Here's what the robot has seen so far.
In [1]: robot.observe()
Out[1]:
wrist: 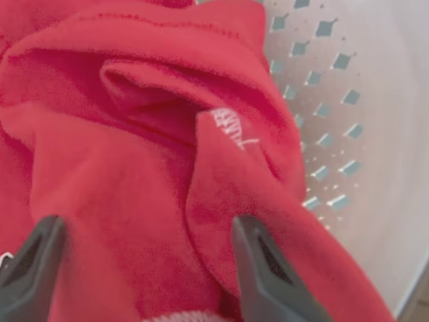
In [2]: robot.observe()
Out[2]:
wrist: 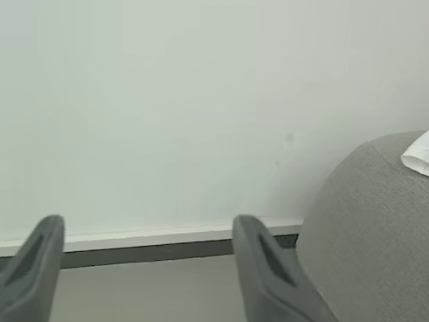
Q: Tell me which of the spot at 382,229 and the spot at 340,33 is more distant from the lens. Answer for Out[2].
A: The spot at 340,33
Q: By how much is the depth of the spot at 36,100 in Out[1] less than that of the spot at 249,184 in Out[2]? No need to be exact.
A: 62 cm
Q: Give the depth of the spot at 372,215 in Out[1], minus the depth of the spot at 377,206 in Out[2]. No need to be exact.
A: -44 cm
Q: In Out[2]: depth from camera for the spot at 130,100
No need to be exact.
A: 60 cm
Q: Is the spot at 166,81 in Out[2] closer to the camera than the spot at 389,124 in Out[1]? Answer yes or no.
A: No
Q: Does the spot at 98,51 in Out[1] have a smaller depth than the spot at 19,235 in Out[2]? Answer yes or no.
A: Yes
